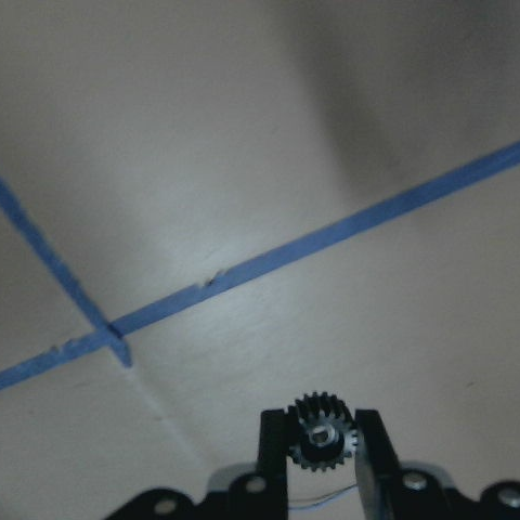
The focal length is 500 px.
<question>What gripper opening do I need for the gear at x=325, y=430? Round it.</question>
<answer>2cm</answer>
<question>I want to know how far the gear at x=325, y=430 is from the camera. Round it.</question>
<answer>15cm</answer>
